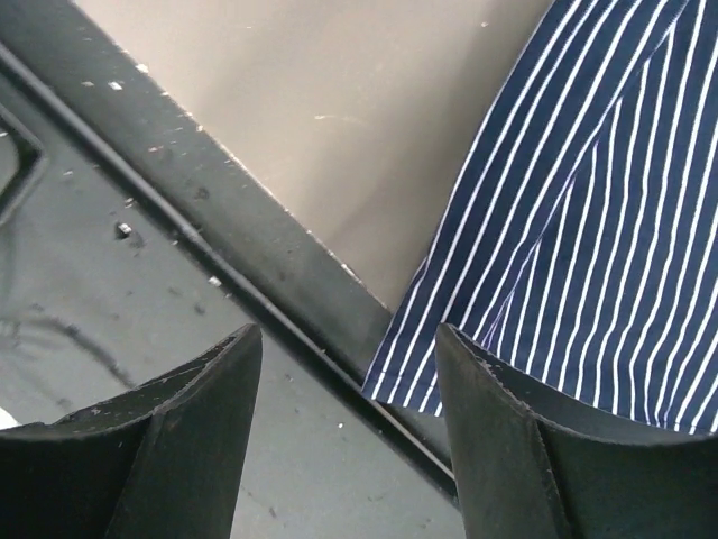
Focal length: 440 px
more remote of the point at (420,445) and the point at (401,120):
the point at (420,445)
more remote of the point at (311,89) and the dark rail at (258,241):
the dark rail at (258,241)
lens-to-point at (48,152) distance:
6 in
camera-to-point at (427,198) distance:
6 in
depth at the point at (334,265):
7 in
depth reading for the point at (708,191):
6 in
